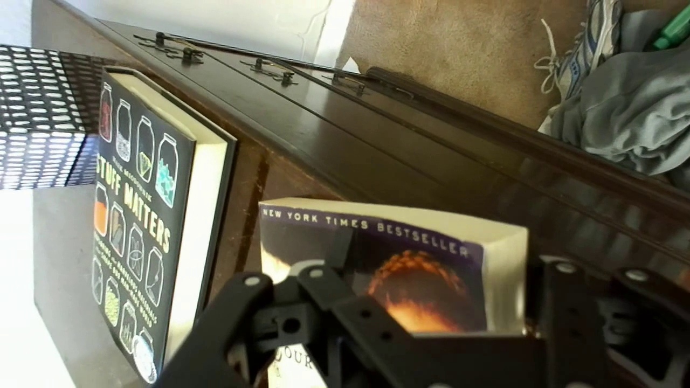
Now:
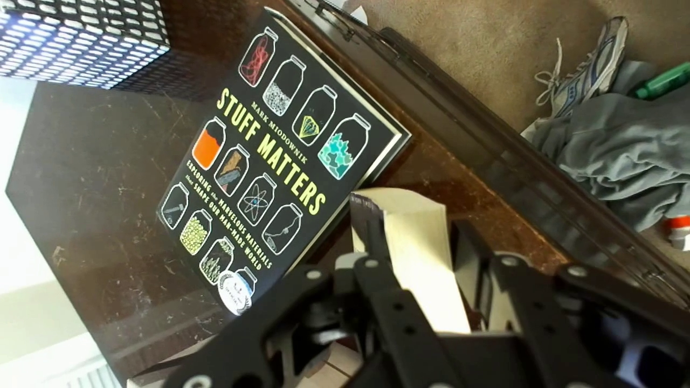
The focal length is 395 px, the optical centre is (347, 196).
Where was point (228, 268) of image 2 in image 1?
[135, 333]
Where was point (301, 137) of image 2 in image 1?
[142, 175]
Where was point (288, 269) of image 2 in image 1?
[169, 319]
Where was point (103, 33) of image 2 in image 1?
[8, 135]
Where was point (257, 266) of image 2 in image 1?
[149, 323]
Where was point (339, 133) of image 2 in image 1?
[161, 159]
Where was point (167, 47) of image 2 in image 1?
[82, 134]
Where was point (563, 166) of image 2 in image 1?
[590, 149]
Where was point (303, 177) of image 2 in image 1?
[153, 215]
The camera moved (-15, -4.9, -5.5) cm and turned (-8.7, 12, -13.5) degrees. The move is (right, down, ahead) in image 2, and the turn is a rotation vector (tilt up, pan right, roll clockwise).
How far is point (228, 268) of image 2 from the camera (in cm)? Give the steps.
Match in image 1: (135, 333)
Lens distortion: small
Corrected for the turn = (135, 333) rotated by (8.7, -12, 13.5) degrees = (-1, 216)
Parallax in x = -1 - 228 = -229 px
Pixels from centre = -1 - 347 = -348 px
Depth = (focal length × move right - pixels from centre × move ahead) / parallax = (395 × (-15) - (-348) × (-5.5)) / (-229) = (-5925 - 1914) / (-229) = -7839 / (-229) = 34.2 cm
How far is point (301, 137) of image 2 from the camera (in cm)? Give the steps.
Match in image 1: (142, 175)
Lens distortion: small
Corrected for the turn = (142, 175) rotated by (8.7, -12, 13.5) degrees = (35, 39)
Parallax in x = 35 - 301 = -266 px
Pixels from centre = 35 - 347 = -312 px
Depth = (focal length × move right - pixels from centre × move ahead) / parallax = (395 × (-15) - (-312) × (-5.5)) / (-266) = (-5925 - 1716) / (-266) = -7641 / (-266) = 28.7 cm
